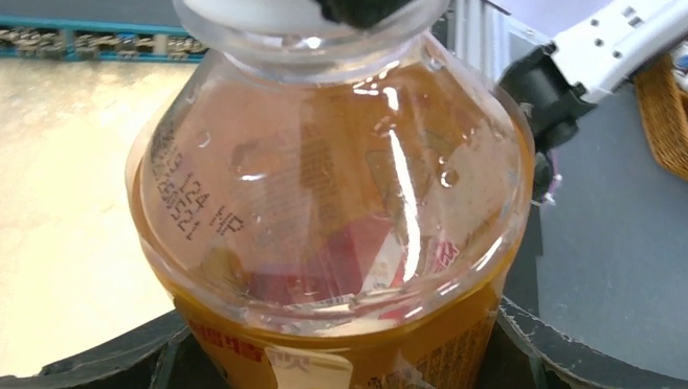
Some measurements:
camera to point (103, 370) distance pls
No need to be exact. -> That's 7 centimetres.
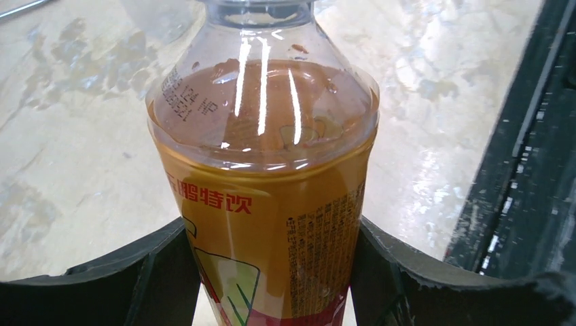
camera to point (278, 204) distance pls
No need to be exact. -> That's 7 centimetres.
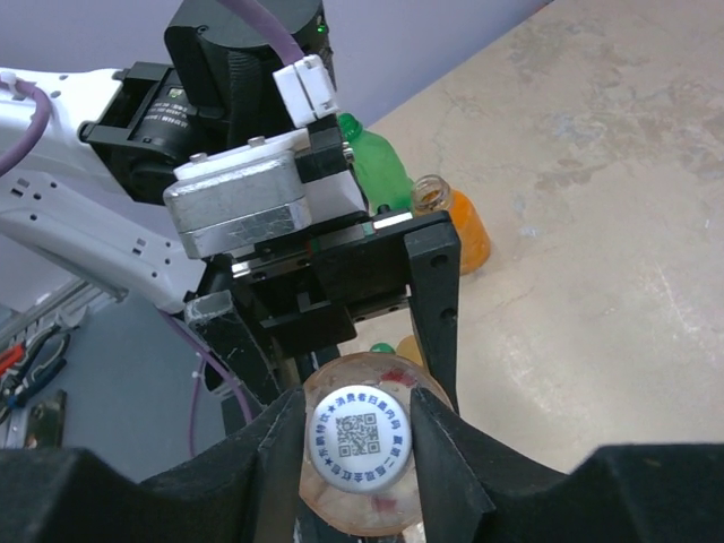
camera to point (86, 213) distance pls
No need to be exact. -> That's 45 centimetres.
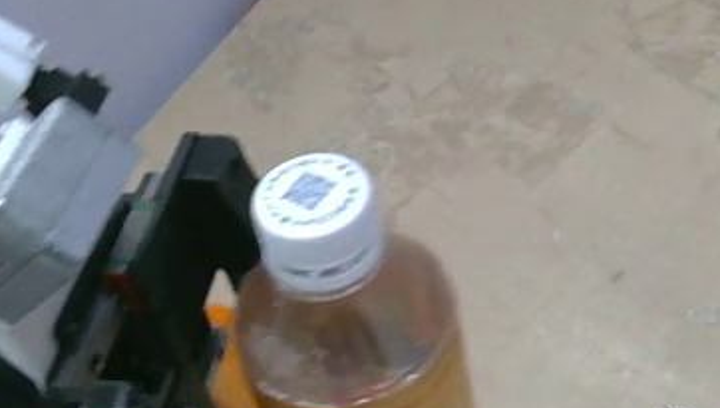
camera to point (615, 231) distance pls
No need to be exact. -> That's 55 centimetres.
